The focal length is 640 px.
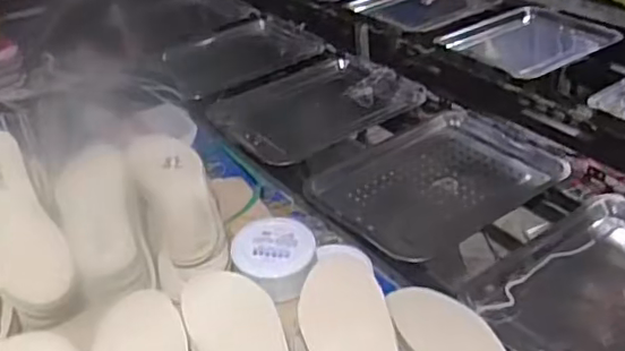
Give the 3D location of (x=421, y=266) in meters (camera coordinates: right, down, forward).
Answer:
(0.151, 0.126, 0.890)

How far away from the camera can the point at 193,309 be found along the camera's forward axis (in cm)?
63.4

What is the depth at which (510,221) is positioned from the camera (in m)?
1.95

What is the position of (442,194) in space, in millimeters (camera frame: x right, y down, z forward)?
(198, 28, 982)

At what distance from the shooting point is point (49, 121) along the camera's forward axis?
95.7 cm

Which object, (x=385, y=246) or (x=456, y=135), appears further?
(x=456, y=135)

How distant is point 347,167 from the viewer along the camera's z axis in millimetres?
1038

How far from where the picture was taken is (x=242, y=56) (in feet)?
4.84

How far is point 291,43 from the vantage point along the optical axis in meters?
1.47

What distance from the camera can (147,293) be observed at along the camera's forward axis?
2.165ft

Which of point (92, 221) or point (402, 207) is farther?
point (402, 207)

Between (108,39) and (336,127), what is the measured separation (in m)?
0.52

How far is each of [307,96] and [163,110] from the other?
16.75 inches

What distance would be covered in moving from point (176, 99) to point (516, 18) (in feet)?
3.15

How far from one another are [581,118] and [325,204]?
521 mm

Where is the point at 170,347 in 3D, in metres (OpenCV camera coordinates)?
(-0.133, 0.160, 0.602)

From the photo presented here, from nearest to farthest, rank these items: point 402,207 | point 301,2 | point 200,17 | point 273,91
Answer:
point 402,207 < point 273,91 < point 301,2 < point 200,17

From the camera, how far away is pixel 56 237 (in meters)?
0.76

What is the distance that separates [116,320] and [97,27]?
88.4 cm

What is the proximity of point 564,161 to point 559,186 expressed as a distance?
0.130ft

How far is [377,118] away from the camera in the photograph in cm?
122.3

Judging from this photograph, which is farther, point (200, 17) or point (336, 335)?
point (200, 17)

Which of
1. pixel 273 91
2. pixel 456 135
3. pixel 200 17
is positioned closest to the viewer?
pixel 456 135
